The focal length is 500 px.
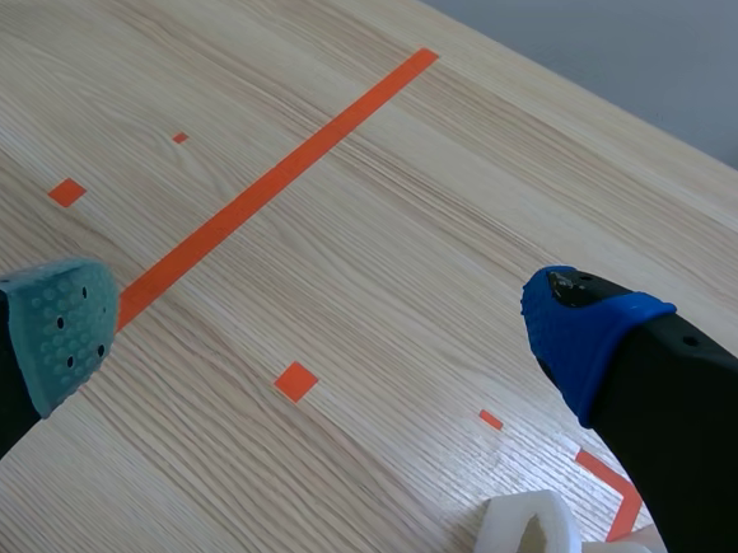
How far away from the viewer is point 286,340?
0.314 meters

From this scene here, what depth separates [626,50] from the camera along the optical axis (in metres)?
1.078

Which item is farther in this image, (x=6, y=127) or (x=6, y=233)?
(x=6, y=127)

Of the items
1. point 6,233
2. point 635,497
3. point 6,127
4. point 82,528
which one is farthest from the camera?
point 6,127

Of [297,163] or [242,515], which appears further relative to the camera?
[297,163]

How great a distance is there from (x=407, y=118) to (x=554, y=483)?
295 mm

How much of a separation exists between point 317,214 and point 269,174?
0.051 metres

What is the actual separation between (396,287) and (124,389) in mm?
179

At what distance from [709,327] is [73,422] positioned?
0.418 metres

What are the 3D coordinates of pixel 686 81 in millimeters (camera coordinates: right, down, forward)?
(733, -450, 1131)

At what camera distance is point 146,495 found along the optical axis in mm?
263

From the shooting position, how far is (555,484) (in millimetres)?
290

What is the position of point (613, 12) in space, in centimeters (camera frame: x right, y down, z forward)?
(50.8, -54.9, 101.2)

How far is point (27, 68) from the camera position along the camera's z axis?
0.398 m

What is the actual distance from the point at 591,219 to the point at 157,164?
335mm

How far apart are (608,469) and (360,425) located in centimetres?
15.1

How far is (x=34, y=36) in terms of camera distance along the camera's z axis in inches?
16.39

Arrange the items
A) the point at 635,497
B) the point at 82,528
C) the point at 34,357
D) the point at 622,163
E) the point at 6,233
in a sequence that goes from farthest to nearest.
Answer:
the point at 622,163, the point at 6,233, the point at 635,497, the point at 82,528, the point at 34,357

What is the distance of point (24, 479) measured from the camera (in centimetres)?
25.9

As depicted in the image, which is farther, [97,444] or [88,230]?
[88,230]

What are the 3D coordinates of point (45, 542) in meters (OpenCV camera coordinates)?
(-0.162, 0.133, 0.248)

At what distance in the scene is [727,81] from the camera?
1.116m

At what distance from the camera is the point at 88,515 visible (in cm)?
25.5
